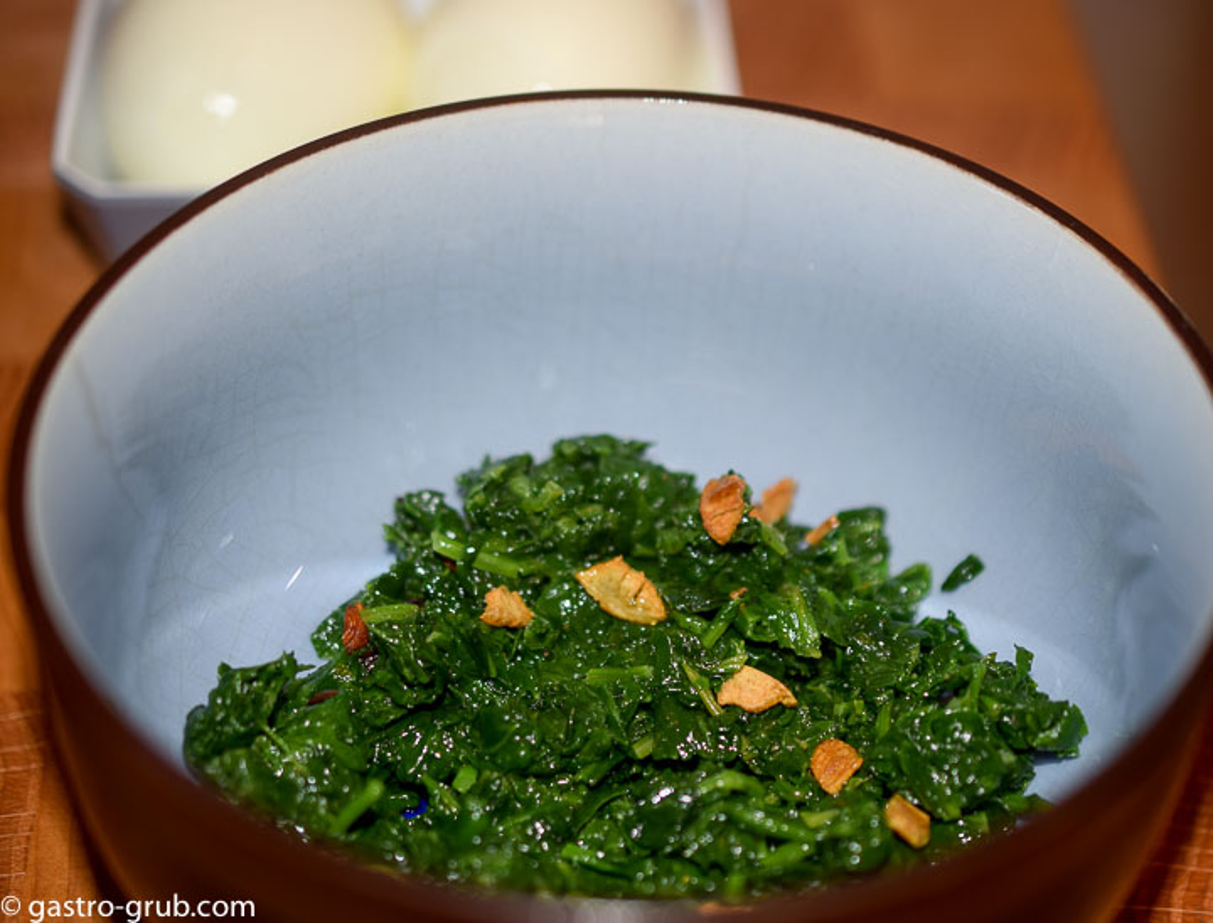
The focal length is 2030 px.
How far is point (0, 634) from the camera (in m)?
0.329
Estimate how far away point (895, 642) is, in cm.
29.0
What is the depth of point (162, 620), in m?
0.283
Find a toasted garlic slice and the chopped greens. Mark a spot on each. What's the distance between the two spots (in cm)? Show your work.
Toasted garlic slice: pixel (624, 592), depth ≈ 29.6 cm
Chopped greens: pixel (630, 693), depth ≈ 28.2 cm
Difference in the image plane ≈ 1.3 cm
Depth difference = 29.6 − 28.2 = 1.4 cm
Straight-line distance = √(difference in the image plane² + depth difference²) = √(1.3² + 1.4²) = 1.9 cm
